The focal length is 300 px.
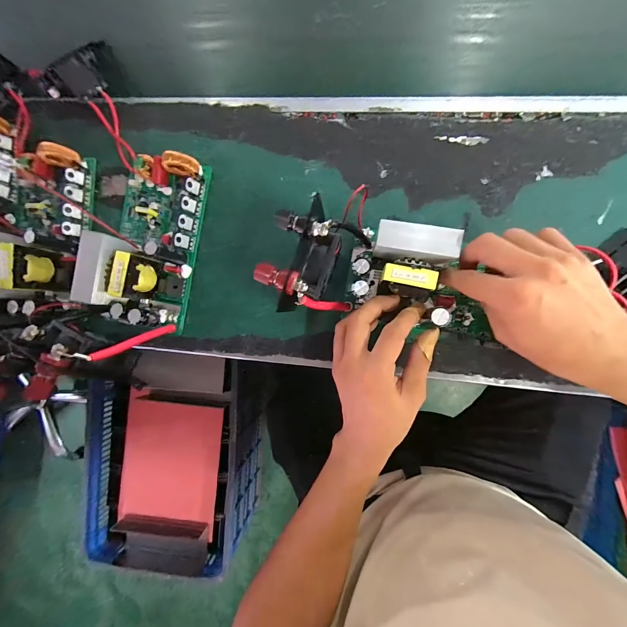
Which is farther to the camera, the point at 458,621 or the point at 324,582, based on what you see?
the point at 324,582

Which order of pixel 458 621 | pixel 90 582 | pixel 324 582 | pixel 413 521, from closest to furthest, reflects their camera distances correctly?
pixel 458 621 < pixel 324 582 < pixel 413 521 < pixel 90 582

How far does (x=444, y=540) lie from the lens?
11.60 inches

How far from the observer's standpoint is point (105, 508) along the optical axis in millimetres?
883

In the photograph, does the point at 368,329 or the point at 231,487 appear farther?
the point at 231,487

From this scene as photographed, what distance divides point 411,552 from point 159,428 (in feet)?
2.893

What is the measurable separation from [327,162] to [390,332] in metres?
0.196

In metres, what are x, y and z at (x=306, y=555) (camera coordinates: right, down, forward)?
(-0.006, 0.233, 0.290)

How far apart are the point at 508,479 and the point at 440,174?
0.420 metres

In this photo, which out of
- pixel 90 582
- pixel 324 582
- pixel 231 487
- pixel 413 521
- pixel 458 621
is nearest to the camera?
pixel 458 621

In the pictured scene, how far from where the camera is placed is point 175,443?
0.988 metres

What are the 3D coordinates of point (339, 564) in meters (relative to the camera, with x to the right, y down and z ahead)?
(0.026, 0.250, 0.299)

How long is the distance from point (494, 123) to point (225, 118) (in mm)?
282

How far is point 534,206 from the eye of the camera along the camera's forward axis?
0.297m

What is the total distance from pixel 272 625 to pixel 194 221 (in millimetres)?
400

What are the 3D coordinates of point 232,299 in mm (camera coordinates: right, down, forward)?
(-89, -15, 333)

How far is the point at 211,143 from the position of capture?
0.334 meters

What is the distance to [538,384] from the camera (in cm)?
28.8

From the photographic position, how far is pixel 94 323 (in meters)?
0.375

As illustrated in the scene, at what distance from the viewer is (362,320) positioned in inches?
10.54

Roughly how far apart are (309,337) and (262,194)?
0.539 feet

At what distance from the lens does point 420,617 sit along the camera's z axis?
0.237 metres

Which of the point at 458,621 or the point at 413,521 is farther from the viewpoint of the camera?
the point at 413,521
